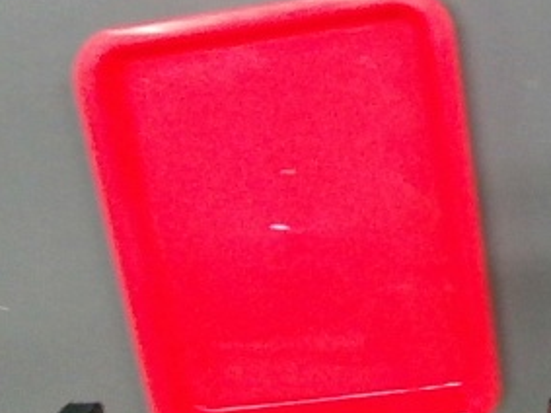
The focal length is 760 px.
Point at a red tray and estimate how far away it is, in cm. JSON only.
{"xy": [279, 145], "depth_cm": 55.6}
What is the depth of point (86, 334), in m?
0.600
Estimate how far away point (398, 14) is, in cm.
52.1
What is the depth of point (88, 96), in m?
0.533
